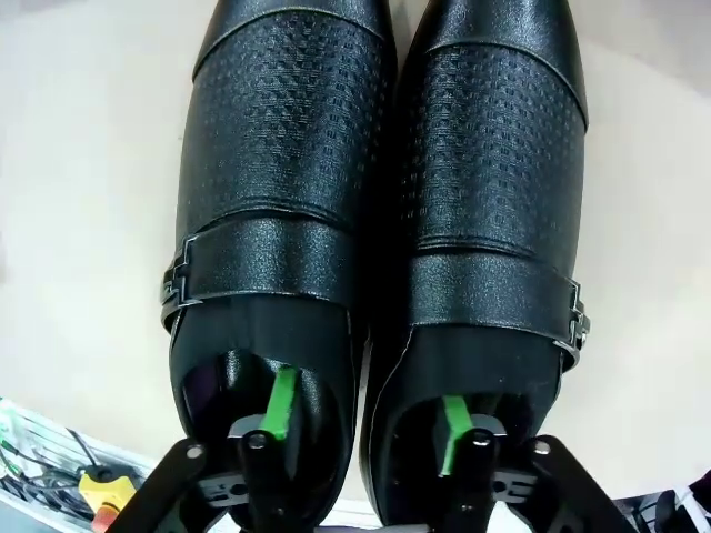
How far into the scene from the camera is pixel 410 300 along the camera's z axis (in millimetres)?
111

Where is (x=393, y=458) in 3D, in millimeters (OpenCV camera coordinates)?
(11, 54, 110)

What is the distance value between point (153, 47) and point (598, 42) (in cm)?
21.5

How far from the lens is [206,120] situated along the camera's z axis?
12.4 cm

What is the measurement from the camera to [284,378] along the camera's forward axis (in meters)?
0.106

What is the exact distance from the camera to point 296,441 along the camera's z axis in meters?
0.100

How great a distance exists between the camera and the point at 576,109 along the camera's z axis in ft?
0.406

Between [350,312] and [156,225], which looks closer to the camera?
[350,312]

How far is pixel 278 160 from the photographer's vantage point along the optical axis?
11.5cm

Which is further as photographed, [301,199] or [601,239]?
[601,239]

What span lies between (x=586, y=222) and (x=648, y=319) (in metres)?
0.082

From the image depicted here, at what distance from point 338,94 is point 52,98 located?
0.578ft

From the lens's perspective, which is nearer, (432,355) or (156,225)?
(432,355)

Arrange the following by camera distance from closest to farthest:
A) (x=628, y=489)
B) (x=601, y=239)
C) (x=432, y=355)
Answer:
(x=432, y=355), (x=601, y=239), (x=628, y=489)

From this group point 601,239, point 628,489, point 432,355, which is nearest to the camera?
point 432,355

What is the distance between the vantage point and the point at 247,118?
0.117m

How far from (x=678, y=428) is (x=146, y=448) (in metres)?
0.413

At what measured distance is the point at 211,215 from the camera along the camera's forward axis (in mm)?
116

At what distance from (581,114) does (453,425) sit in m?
0.121

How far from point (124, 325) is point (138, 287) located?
3.1 centimetres

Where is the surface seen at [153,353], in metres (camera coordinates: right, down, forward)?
(-0.122, 0.047, 0.218)

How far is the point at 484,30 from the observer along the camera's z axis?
114 mm

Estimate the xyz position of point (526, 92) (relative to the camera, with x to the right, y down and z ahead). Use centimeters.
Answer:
(5.5, -5.9, 11.4)
